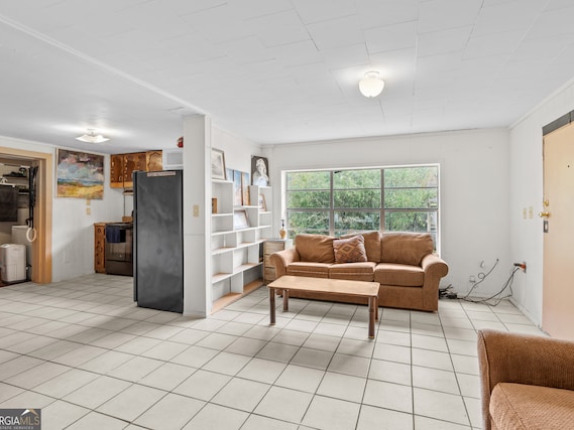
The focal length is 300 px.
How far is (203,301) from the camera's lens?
12.1ft

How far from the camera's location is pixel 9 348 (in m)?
2.89

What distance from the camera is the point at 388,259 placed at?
4.45 m

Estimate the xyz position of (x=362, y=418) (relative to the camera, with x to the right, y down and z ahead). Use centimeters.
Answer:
(48, 128, 184)

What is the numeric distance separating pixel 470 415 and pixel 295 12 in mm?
2729

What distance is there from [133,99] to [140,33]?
1295mm

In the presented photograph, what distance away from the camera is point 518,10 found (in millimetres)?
1690

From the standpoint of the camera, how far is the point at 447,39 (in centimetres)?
200

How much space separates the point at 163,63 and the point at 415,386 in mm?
3178

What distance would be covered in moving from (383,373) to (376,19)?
100 inches

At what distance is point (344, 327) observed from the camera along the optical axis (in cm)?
327

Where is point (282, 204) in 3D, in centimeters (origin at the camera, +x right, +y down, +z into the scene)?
(-6, -19, 554)

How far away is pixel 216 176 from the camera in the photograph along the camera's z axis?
4.14 m

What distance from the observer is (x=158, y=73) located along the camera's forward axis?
103 inches

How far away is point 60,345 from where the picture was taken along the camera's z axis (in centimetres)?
294

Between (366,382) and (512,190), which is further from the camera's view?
(512,190)

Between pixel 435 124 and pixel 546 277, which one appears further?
pixel 435 124

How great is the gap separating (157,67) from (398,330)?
11.3ft

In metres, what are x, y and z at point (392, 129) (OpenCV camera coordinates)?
(1.60, -1.29, 4.40)

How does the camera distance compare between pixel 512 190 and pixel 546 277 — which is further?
pixel 512 190

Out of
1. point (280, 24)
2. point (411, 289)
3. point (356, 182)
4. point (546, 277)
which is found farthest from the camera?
point (356, 182)

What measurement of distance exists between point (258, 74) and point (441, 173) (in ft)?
11.0

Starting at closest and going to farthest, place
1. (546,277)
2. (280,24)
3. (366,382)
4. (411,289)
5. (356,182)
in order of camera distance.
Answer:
(280,24), (366,382), (546,277), (411,289), (356,182)
